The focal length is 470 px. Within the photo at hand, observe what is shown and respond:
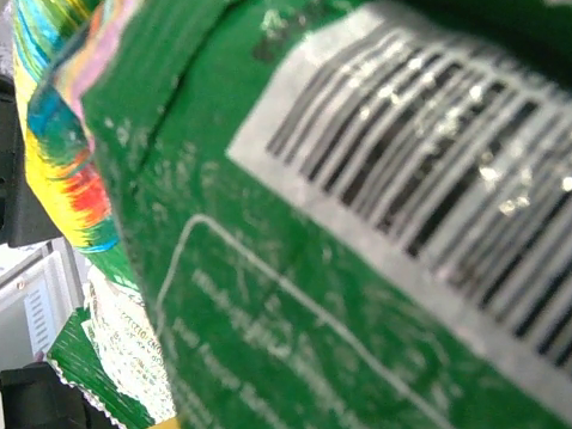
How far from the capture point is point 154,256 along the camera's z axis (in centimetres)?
6.1

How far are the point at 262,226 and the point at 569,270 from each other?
0.101 ft

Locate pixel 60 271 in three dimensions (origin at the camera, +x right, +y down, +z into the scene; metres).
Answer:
(-0.309, 0.079, 0.650)

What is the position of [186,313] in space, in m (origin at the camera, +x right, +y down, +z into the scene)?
(-0.012, 0.012, 0.058)

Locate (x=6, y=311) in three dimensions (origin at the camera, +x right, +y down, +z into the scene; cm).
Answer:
(-38.8, 13.5, 65.8)

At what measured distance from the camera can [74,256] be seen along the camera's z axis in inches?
25.68

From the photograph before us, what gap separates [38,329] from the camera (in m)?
0.617

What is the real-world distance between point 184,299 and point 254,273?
11 mm

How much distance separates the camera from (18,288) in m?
0.668

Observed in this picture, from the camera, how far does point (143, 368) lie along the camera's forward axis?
0.380 ft

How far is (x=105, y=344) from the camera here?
124mm

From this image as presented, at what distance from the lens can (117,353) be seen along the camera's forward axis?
0.395 ft

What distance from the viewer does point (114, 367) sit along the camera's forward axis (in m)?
0.123

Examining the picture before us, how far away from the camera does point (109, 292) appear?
0.380 ft
